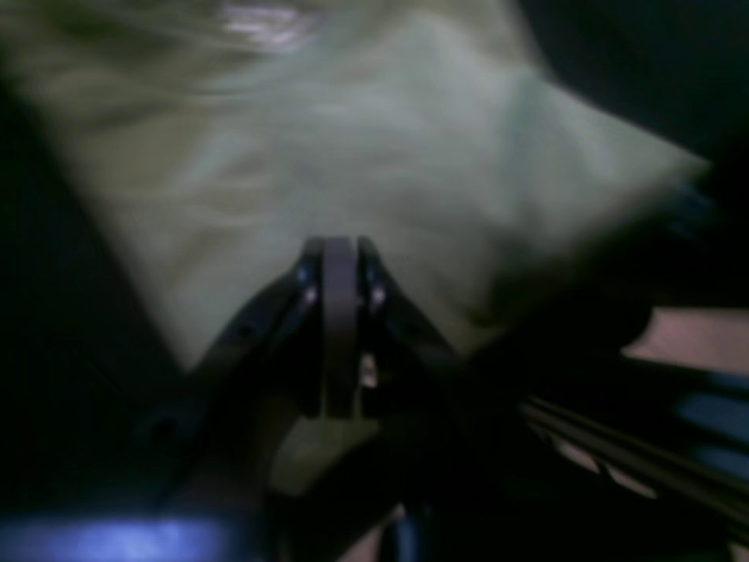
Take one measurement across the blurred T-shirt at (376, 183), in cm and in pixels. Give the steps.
True size ≈ 25.8 cm
Endpoints: (74, 183), (673, 183)
Size in the image = 673 - 74 = 599 px
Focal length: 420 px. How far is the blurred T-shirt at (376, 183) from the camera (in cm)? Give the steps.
Depth = focal length * true size / size in the image = 420 * 25.8 / 599 = 18.1 cm
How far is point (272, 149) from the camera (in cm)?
18.2
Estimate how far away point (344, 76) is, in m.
0.185
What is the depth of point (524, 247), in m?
0.182
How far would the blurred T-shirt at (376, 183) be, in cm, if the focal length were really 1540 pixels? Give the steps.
Depth = focal length * true size / size in the image = 1540 * 25.8 / 599 = 66.3 cm
